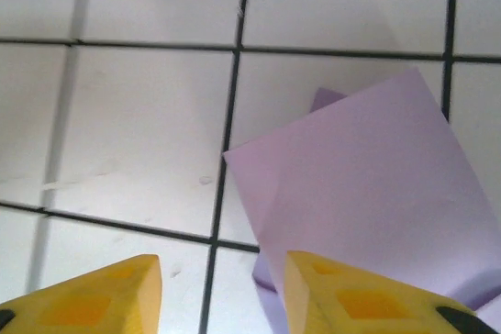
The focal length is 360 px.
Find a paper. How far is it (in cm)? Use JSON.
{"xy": [365, 184], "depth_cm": 16.8}
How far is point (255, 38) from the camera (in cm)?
19.0
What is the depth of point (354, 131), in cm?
17.2
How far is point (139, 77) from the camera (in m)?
0.20
